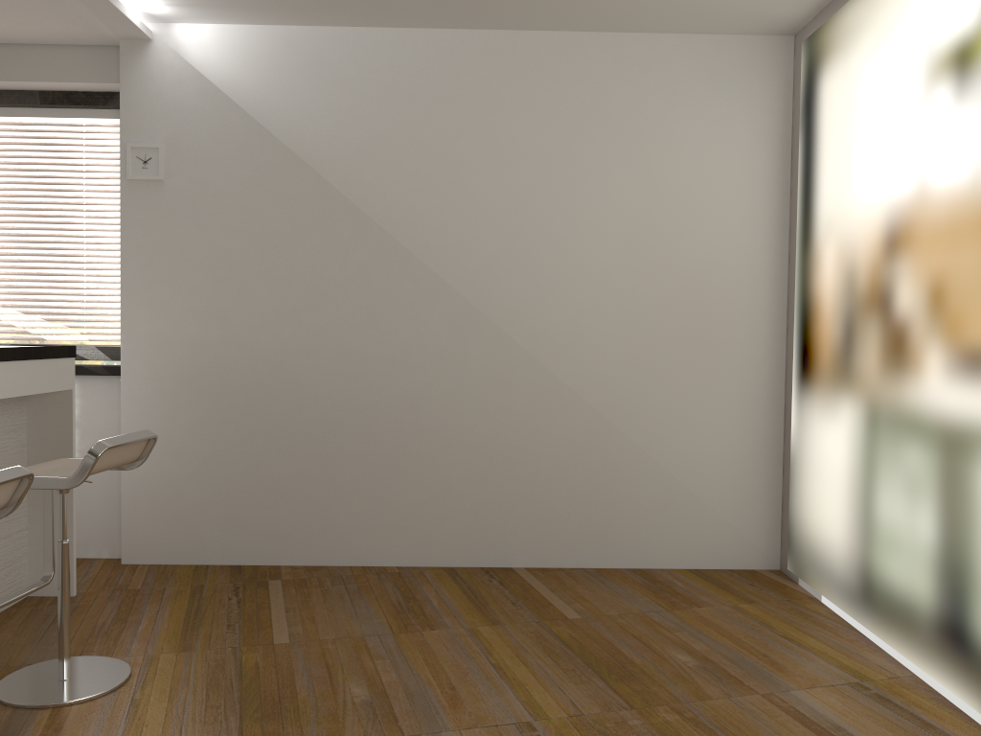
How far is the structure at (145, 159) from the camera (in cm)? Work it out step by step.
Endpoints: (126, 160), (164, 160)
Physical size ≈ 19.0 cm
Size in pixels = 164 - 126 = 38 px
Focal length ≈ 850 px
Depth = focal length × physical size / size in pixels = 850 × 19.0 / 38 = 425.0 cm
